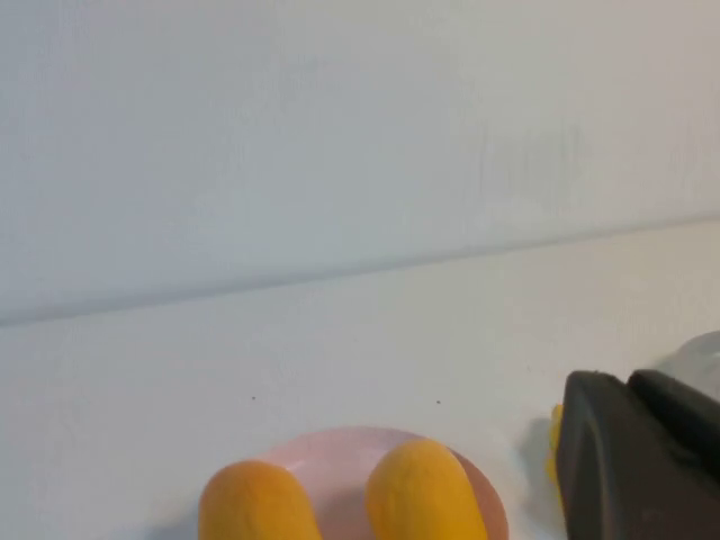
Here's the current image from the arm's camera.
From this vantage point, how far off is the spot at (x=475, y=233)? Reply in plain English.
From where the picture was taken, the spot at (x=475, y=233) is about 858 mm away.
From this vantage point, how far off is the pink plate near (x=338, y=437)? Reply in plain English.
From where the picture was taken, the pink plate near (x=338, y=437) is about 498 mm away.
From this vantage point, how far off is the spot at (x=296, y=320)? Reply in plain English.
From where the picture was taken, the spot at (x=296, y=320) is about 710 mm away.
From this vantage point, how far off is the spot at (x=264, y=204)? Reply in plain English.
From where the picture was taken, the spot at (x=264, y=204) is about 757 mm away.
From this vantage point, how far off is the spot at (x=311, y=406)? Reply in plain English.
From where the picture was taken, the spot at (x=311, y=406) is about 567 mm away.
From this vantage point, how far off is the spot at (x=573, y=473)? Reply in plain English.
From where the picture was taken, the spot at (x=573, y=473) is about 84 mm away.
